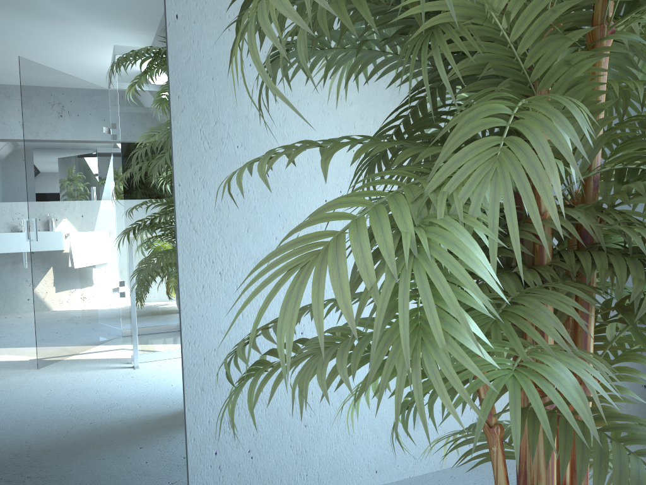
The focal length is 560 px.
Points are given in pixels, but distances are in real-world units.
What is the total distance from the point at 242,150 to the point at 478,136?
793mm

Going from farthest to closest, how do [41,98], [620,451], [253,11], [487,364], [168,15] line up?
[168,15]
[41,98]
[620,451]
[487,364]
[253,11]

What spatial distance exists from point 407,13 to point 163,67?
3.97 feet

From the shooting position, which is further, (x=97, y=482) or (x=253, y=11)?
(x=97, y=482)

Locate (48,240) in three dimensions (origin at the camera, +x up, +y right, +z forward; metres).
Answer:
(0.01, -0.75, 1.53)

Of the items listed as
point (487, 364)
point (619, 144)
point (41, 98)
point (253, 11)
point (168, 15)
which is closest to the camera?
point (253, 11)

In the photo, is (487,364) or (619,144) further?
(619,144)

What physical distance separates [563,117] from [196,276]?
130cm

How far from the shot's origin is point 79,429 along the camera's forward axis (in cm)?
158

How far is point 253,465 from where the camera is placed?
5.79 ft

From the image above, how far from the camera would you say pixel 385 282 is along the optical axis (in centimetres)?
50

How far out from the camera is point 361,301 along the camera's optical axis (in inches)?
19.8

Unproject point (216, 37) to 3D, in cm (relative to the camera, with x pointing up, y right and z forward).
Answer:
(62, -32, 168)

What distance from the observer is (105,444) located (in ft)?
5.27

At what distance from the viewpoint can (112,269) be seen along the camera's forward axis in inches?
63.1

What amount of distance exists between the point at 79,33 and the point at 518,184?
1.43 m

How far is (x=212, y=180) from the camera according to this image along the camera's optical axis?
1690 millimetres

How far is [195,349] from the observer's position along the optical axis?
66.3 inches

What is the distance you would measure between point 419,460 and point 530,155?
1.72 m

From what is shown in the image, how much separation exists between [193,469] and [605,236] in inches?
52.8

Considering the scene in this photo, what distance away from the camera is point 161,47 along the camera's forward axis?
1.64 meters

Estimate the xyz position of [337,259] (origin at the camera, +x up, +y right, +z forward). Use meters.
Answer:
(-0.02, 0.01, 0.50)

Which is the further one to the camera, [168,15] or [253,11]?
[168,15]
